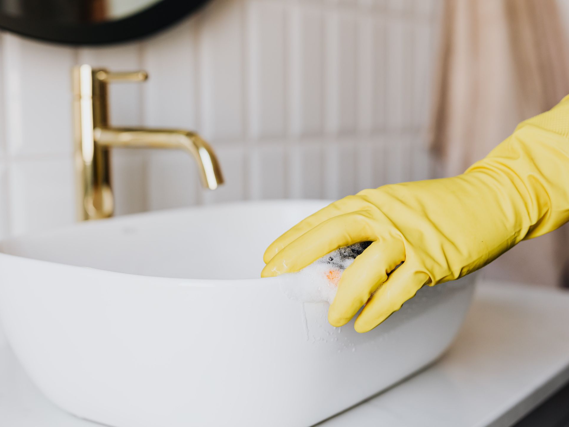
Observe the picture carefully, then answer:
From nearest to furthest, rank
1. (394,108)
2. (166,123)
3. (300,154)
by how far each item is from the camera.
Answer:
(166,123) < (300,154) < (394,108)

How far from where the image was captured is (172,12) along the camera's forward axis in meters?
0.77

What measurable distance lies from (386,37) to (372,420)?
87 cm

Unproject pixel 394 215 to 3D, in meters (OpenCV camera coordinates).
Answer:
(0.07, 0.00, 0.40)

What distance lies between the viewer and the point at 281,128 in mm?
974

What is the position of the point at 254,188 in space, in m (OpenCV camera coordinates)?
(-0.05, -0.04, 0.94)

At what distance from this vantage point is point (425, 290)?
475 mm

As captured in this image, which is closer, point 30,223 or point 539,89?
point 30,223

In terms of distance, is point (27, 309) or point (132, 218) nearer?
point (27, 309)

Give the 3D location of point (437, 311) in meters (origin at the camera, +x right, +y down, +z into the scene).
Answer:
(0.13, 0.08, 0.50)

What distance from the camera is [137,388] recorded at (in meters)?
0.38

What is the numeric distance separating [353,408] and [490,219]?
0.60 feet

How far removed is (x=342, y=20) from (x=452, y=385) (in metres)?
0.72

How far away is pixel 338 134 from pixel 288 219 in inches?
15.1

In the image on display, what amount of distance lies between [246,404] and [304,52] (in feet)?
2.41

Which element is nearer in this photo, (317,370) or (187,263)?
(317,370)

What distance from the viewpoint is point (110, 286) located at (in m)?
0.36

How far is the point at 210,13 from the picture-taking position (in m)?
0.86

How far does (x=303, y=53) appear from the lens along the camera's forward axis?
39.3 inches

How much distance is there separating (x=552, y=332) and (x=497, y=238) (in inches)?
13.1

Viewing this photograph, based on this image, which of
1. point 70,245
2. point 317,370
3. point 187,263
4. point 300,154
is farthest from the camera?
point 300,154

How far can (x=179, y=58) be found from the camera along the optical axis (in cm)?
83

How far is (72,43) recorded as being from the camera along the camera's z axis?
2.27 ft
